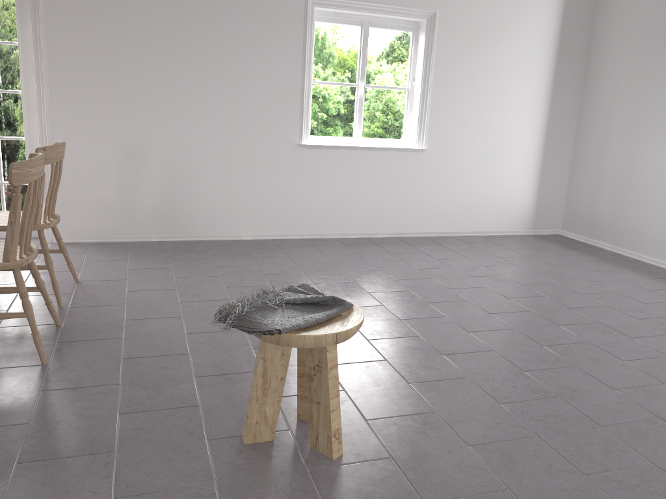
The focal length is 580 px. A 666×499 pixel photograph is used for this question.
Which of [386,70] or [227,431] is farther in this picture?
[386,70]

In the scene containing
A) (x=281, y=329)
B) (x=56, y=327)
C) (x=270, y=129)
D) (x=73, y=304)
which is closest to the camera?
(x=281, y=329)

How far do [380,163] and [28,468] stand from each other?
161 inches

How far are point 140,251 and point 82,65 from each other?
148cm

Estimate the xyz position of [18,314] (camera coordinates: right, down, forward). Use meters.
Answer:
(-1.38, 0.29, 2.53)

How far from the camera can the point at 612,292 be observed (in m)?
4.15

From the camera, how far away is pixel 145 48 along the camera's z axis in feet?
14.8

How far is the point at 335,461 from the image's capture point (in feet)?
6.48

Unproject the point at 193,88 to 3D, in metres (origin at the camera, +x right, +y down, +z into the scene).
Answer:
(-1.14, -1.31, 4.71)

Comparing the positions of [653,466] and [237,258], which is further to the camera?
[237,258]

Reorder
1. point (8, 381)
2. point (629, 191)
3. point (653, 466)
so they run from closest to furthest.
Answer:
point (653, 466) < point (8, 381) < point (629, 191)

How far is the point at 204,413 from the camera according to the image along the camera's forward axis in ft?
7.32

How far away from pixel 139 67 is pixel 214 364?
2898 mm

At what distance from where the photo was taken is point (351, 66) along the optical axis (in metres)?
5.28

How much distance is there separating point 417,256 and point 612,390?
2.40 m

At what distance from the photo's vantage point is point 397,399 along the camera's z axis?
2.42 meters

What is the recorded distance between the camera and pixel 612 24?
5469mm

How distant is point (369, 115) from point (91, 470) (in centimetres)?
425

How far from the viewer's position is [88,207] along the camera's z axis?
15.3 feet

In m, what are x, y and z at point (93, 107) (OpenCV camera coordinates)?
(-1.87, -1.11, 4.51)

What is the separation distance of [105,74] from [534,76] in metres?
3.94

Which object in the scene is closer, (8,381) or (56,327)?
(8,381)

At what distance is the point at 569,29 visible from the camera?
5.65 m
